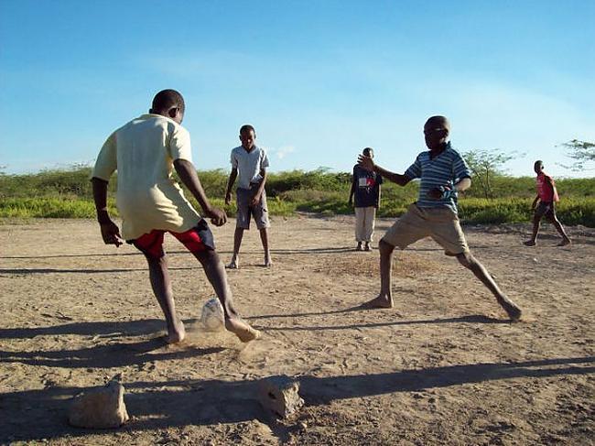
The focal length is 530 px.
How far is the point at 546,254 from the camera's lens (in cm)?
853

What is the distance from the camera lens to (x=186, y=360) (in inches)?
132

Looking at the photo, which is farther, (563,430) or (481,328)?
(481,328)

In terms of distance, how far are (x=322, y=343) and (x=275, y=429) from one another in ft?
4.08

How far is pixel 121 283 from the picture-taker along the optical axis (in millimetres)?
5898

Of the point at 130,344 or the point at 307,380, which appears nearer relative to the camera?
the point at 307,380

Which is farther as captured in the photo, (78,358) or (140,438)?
(78,358)

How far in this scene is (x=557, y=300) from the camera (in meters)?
5.00

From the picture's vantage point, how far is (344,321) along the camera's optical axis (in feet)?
14.0

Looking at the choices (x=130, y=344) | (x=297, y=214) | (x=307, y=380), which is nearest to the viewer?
(x=307, y=380)

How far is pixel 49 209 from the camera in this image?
17.8 meters

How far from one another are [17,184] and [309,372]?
2853 centimetres

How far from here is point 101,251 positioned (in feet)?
29.0

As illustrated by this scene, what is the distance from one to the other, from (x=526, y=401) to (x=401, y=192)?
81.3 ft

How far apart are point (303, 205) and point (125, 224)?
20.5 m

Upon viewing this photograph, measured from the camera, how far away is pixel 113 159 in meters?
3.44

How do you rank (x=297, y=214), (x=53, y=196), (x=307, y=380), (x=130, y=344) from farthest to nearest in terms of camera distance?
(x=53, y=196)
(x=297, y=214)
(x=130, y=344)
(x=307, y=380)

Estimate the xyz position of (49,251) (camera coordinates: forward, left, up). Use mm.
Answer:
(8625, 4056, -465)

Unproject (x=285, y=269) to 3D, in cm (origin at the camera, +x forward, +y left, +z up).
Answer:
(688, 16, -61)

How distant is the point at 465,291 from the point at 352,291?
1152 millimetres

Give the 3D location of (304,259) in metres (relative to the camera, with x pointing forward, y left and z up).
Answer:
(7.89, -0.10, -0.55)

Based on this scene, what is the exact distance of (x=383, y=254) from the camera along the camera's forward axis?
468cm

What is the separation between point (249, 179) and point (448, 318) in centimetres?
333
